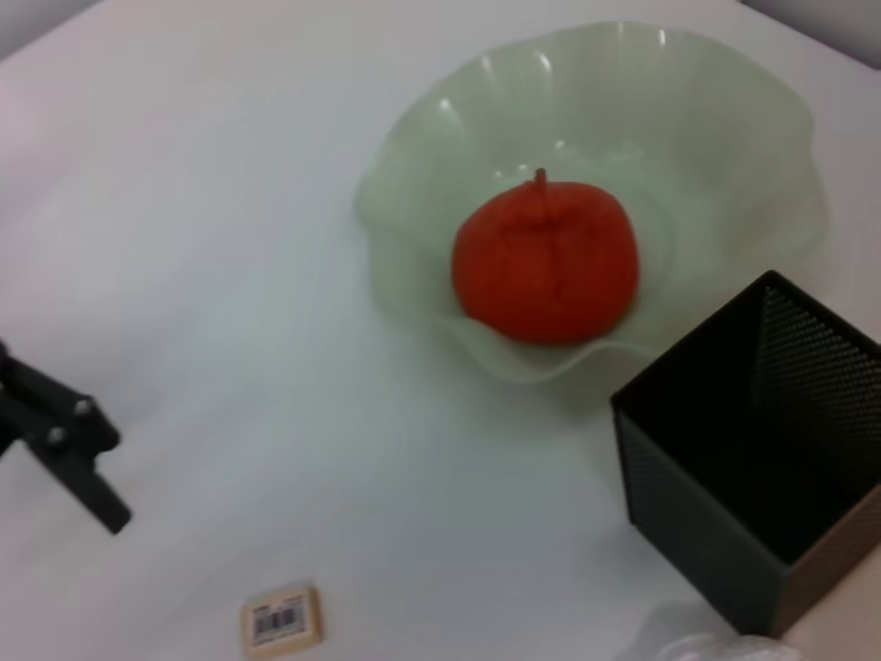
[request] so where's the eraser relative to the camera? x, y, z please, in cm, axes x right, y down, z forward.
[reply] (-7.0, 12.2, 35.3)
